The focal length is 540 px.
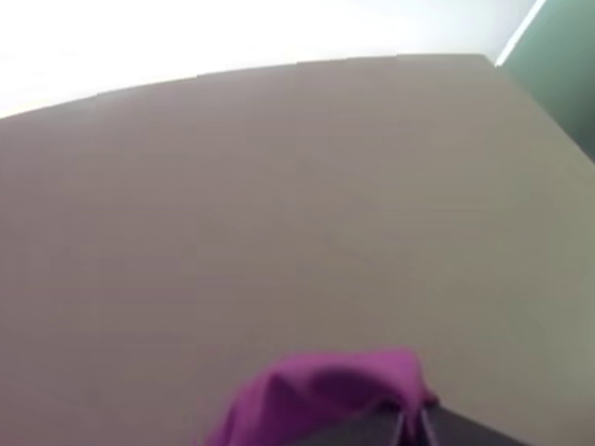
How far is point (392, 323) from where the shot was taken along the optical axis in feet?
1.516

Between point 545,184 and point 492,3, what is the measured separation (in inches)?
20.04

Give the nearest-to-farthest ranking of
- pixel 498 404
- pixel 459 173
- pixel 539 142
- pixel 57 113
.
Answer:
1. pixel 498 404
2. pixel 57 113
3. pixel 459 173
4. pixel 539 142

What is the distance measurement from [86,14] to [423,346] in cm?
55.1

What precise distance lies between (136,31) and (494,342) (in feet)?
1.894

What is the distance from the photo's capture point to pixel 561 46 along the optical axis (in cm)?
125.4

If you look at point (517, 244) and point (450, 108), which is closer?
point (517, 244)

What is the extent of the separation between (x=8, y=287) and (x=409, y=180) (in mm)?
429

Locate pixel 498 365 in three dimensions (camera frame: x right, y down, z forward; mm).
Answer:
(184, 132, 461)

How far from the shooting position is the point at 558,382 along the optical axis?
466 mm

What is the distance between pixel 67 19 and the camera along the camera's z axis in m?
0.592

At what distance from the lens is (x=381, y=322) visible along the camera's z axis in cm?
46.1

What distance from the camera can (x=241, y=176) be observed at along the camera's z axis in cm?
53.0

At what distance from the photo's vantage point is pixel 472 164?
661 mm

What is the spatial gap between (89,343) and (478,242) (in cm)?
40.8

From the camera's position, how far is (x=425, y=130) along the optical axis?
0.677m

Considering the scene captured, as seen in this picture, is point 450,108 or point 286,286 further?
point 450,108

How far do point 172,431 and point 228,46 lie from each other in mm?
583

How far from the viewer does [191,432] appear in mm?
355

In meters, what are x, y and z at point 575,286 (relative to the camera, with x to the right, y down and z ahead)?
(0.322, 0.071, 0.566)

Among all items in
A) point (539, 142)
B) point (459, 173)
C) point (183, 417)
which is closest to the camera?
point (183, 417)

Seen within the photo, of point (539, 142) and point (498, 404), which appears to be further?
point (539, 142)

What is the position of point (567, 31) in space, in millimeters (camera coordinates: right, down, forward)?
(669, -516, 1207)
